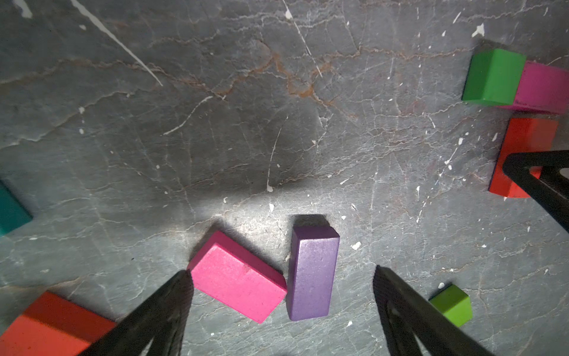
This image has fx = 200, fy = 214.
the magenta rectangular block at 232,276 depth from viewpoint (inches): 4.7
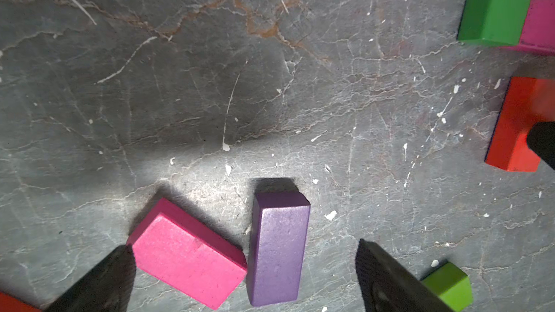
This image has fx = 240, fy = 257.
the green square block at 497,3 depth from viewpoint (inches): 5.2
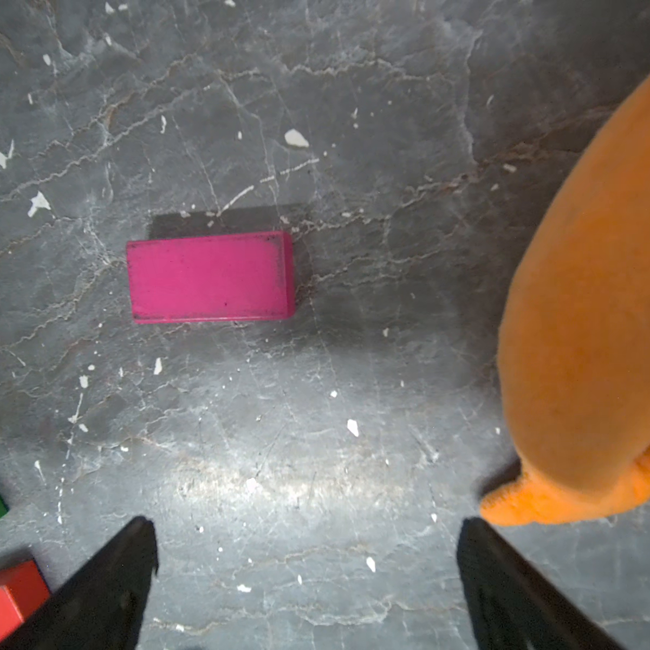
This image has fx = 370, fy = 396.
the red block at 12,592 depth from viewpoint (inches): 6.6
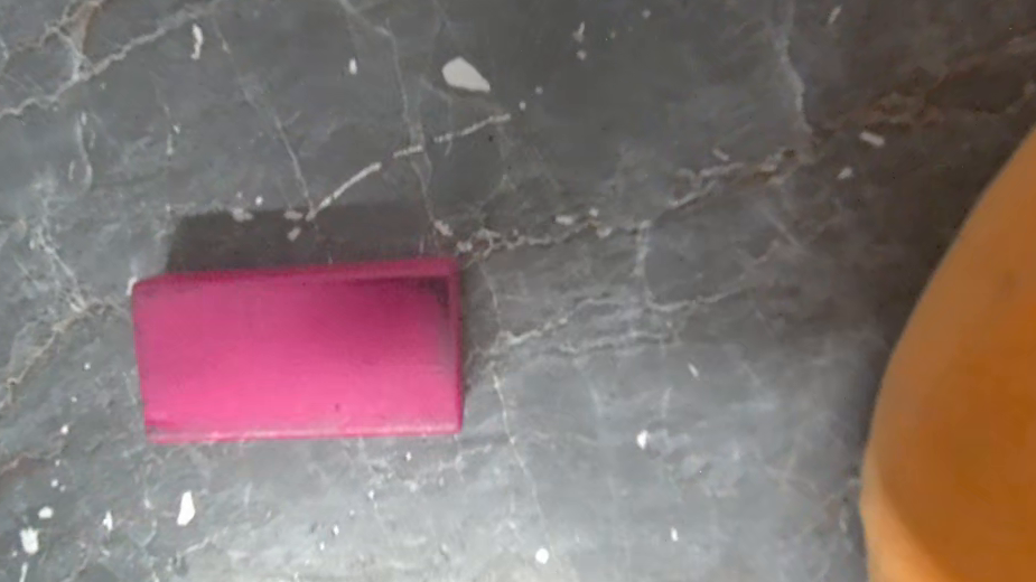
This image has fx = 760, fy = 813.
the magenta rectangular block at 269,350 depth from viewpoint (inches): 5.4
